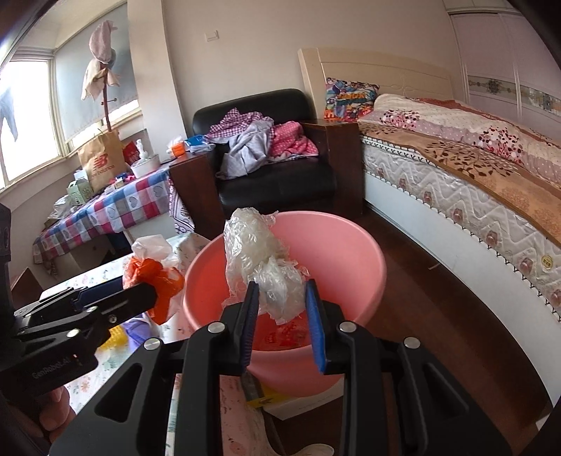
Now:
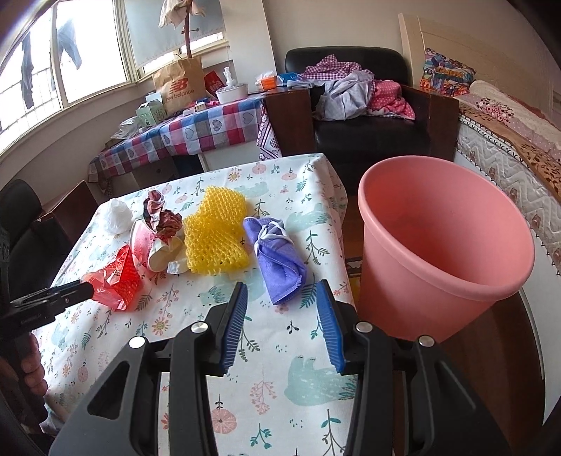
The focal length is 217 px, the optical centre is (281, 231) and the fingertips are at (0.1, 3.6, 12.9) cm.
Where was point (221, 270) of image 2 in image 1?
[114, 345]
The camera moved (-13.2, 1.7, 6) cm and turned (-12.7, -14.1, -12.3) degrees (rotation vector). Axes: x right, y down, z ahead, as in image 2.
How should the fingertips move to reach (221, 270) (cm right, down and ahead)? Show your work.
Match in image 1: (114, 345)
Lens distortion: too large to triangulate
Depth ≈ 20.1 cm
Right of the camera ≈ -5.8 cm
Down from the camera ≈ 3.8 cm
From the fingertips = (right, down, depth) − fingertips = (-5.8, 3.8, 20.1) − (0.1, 3.6, 12.9) = (-5.9, 0.2, 7.2) cm
Would the fingertips close on that exact spot? no
